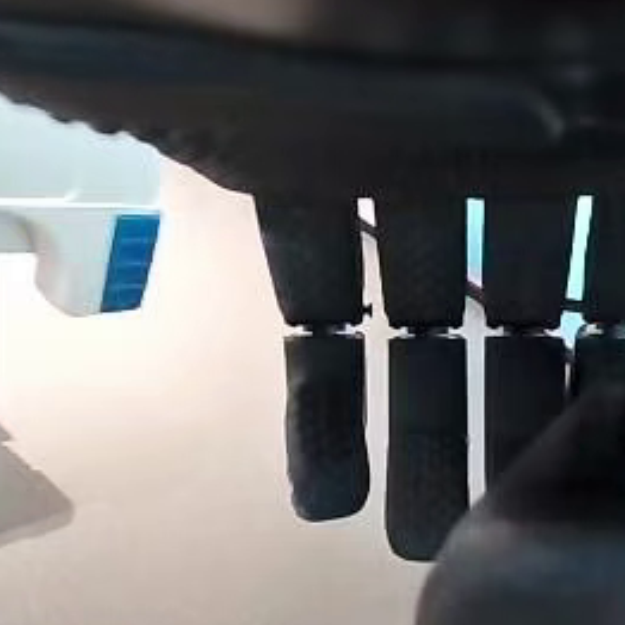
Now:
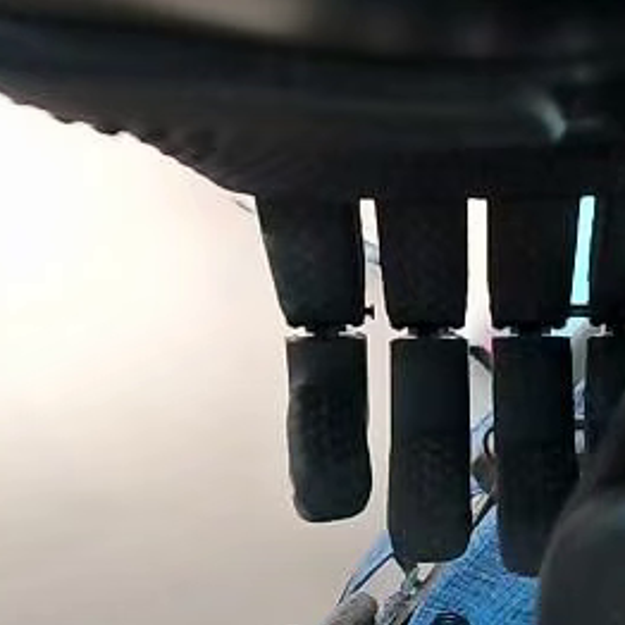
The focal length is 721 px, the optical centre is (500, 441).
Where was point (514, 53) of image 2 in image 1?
on the gripper
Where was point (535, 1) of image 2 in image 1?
on the gripper
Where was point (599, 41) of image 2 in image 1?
on the gripper
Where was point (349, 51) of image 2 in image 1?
on the gripper
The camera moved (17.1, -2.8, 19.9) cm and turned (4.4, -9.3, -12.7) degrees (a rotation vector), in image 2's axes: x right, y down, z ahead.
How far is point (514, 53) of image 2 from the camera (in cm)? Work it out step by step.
Same point in image 1: it moves with the camera, so can't triangulate
Depth: about 5.5 cm
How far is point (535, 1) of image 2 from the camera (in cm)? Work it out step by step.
Same point in image 1: it moves with the camera, so can't triangulate
Depth: about 5.1 cm
